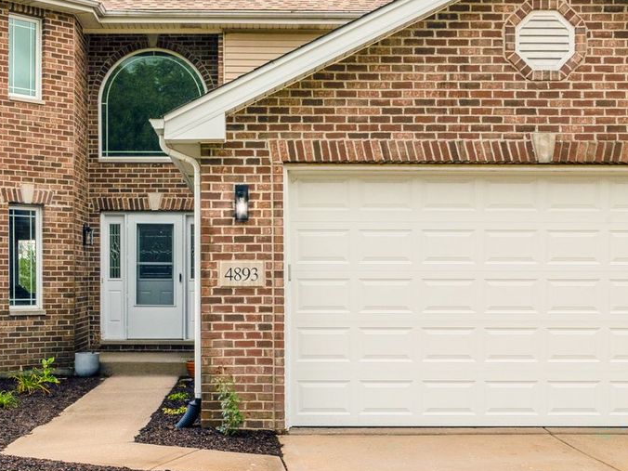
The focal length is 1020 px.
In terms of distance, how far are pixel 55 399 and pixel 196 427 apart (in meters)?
3.11

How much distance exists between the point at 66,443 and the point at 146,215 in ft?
22.9

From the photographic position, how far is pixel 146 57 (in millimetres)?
15777

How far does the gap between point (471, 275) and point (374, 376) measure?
52.8 inches

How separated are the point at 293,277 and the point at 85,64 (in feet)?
24.4

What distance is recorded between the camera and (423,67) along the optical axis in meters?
9.66

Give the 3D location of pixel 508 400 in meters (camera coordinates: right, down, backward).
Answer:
(1.88, 1.58, -10.02)

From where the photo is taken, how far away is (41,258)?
576 inches

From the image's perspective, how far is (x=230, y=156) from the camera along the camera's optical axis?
958 cm

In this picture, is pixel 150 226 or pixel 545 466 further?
pixel 150 226

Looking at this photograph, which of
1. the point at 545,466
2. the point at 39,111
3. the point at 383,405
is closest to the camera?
the point at 545,466

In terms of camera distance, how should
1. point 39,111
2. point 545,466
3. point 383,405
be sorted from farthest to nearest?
point 39,111
point 383,405
point 545,466

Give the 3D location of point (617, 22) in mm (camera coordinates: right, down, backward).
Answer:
(2935, -2055, -9712)

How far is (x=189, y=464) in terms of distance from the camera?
830cm

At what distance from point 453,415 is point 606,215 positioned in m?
2.43

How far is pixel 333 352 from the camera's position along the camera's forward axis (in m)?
9.91

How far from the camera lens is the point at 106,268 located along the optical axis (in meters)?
16.0

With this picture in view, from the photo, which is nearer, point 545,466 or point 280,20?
point 545,466

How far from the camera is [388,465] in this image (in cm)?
839

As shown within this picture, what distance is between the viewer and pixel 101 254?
16.0 metres

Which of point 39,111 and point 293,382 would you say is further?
point 39,111

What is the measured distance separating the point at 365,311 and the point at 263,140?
1.91 m

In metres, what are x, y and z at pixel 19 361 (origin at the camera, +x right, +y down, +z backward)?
(-4.03, 1.71, -14.38)
